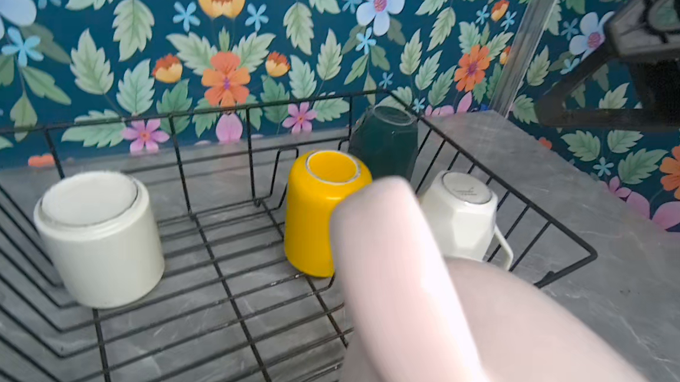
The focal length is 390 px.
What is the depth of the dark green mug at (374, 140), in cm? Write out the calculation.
True size: about 7.1 cm
Opposite edges: (352, 135), (416, 150)
Size in pixels = sqrt((416 - 352)^2 + (150 - 135)^2) = 66 px
Distance = focal length * true size / size in pixels = 390 * 7.1 / 66 = 42.0 cm
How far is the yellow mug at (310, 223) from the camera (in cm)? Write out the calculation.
True size: about 11.7 cm
Opposite edges: (293, 265), (340, 151)
Size in pixels = sqrt((340 - 293)^2 + (265 - 151)^2) = 123 px
Distance = focal length * true size / size in pixels = 390 * 11.7 / 123 = 37.1 cm
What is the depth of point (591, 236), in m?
0.579
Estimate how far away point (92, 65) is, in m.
0.497
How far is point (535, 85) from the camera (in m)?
0.828
